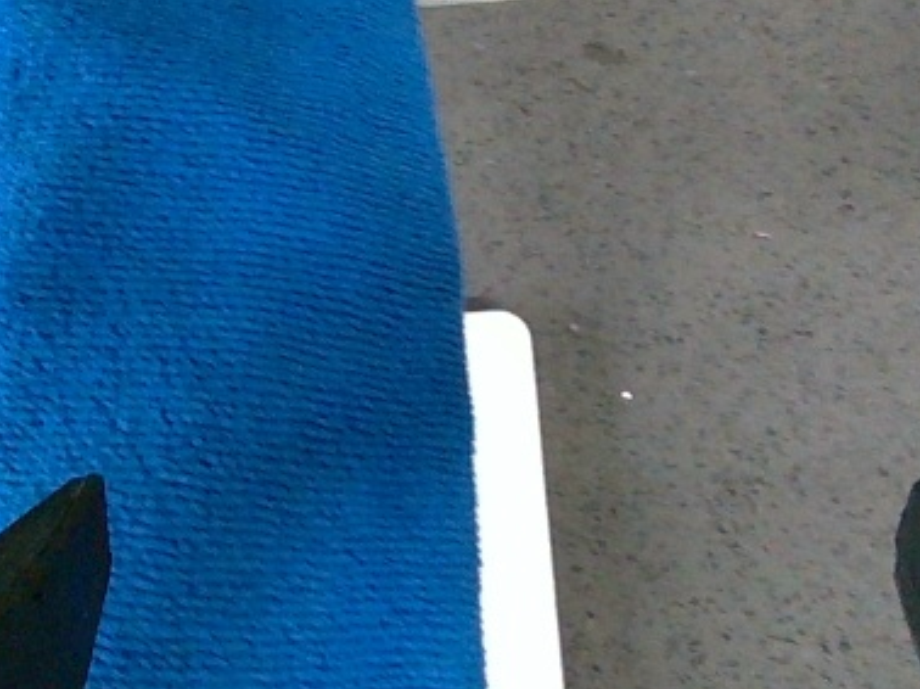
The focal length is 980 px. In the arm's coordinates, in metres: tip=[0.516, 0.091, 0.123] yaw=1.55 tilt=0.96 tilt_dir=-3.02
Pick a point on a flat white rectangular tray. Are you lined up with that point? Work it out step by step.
Flat white rectangular tray: pixel (512, 570)
Spot straight below the gripper: (548, 672)
Error right in the image ~ -0.010 m
Error up in the image ~ 0.029 m
Image right, in the arm's axes = (cos(yaw), sin(yaw)) = (cos(1.55), sin(1.55)) = (0.021, 1.000)
Image up, in the arm's axes = (-sin(yaw), cos(yaw)) = (-1.000, 0.021)
Move = error right * image right + error up * image up = -0.010 * (0.021, 1.000) + 0.029 * (-1.000, 0.021) = (-0.029, -0.009) m
New position = tip + move = (0.516, 0.091) + (-0.029, -0.009) = (0.487, 0.082) m
Distance to move = sqrt((-0.029)**2 + (-0.009)**2) = 0.030 m
Lined up (within 0.02 m)? 0.030 >= 0.02, so no
